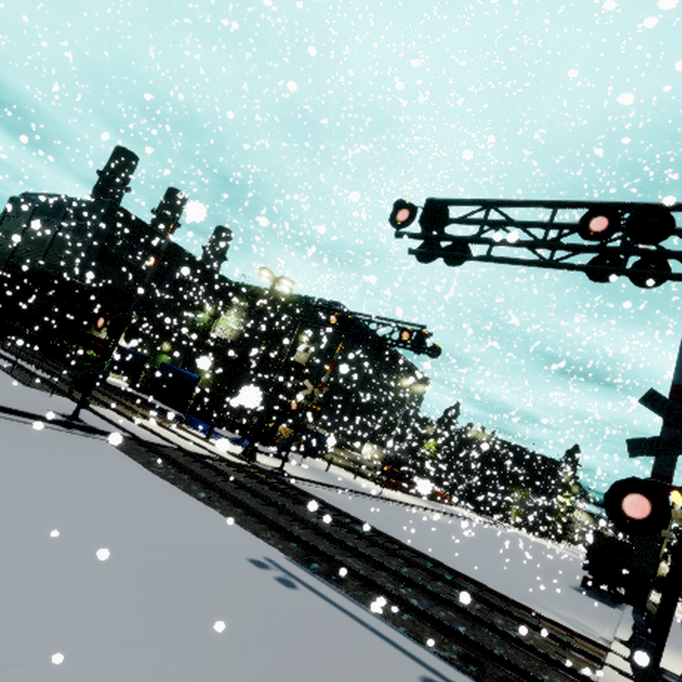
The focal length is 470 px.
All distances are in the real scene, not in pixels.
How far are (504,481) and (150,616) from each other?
247 ft

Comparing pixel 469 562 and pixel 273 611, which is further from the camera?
pixel 469 562

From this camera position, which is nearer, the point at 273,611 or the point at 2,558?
the point at 2,558

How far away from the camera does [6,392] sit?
16.1 m

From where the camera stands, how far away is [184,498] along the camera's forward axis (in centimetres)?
1241

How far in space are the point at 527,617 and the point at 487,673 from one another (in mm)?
6930

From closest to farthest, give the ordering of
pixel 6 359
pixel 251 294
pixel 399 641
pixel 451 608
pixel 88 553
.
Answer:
pixel 88 553 < pixel 399 641 < pixel 451 608 < pixel 6 359 < pixel 251 294

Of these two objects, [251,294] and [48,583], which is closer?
[48,583]

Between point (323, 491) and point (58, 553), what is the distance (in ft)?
65.0

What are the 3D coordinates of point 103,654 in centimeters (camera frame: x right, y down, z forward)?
(-253, 334, 477)

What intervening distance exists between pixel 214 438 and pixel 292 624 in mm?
21842

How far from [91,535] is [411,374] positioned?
52740 millimetres

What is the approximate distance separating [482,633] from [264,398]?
32.6m

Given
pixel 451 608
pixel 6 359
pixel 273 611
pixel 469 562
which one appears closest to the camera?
pixel 273 611

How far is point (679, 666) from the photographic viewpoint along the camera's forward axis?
1495cm

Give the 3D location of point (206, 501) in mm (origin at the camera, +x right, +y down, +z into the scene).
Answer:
(-3752, 4541, 12905)

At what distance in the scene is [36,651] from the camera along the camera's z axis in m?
4.43

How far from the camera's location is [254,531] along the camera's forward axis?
11.8 metres

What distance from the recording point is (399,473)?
51.2 m

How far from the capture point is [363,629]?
8.27 meters

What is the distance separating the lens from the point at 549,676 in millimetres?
9301

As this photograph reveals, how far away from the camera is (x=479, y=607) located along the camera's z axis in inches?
509

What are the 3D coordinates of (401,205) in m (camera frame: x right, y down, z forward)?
(1.38, -3.07, 11.26)
